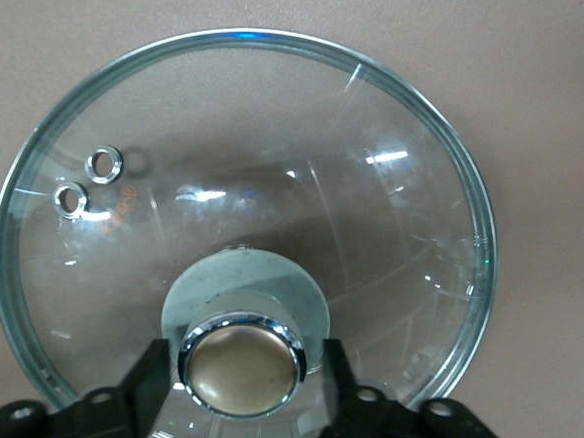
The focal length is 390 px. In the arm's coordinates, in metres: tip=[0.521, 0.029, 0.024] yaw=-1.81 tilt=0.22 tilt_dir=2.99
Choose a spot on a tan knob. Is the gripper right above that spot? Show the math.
Tan knob: pixel (244, 368)
Going straight down, the gripper lands at: (245, 356)
Error right in the picture ~ 0.001 m
Error up in the picture ~ 0.024 m, after correcting for the viewing angle (in raw pixels, the point is below the landing spot)
Picture right, in the arm's axes = (cos(yaw), sin(yaw)) = (cos(-1.81), sin(-1.81)) = (-0.237, -0.972)
Picture up, in the arm's axes = (-sin(yaw), cos(yaw)) = (0.972, -0.237)
Move = error right * picture right + error up * picture up = 0.001 * (-0.237, -0.972) + 0.024 * (0.972, -0.237) = (0.023, -0.007) m
New position = tip + move = (0.521, 0.029) + (0.023, -0.007) = (0.544, 0.022) m
Length of the move = sqrt(0.023**2 + (-0.007)**2) = 0.024 m
Lined up (within 0.02 m)? 0.024 >= 0.02, so no
